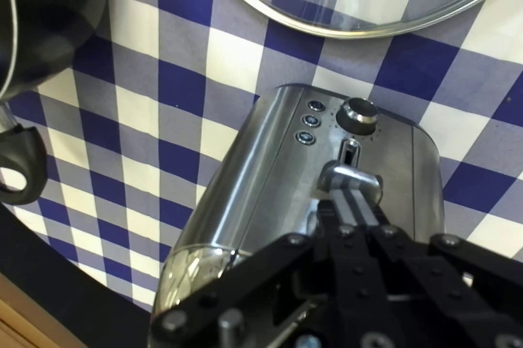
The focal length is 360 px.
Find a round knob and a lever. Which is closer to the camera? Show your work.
Round knob: pixel (357, 115), depth: about 22.7 cm
Lever: pixel (356, 172), depth: about 18.5 cm
Depths: 18.5 < 22.7
Answer: lever
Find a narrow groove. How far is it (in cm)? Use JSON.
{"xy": [349, 152], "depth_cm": 21.6}
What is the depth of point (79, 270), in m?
0.804
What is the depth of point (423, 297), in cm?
9.4
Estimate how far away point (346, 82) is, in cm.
27.6
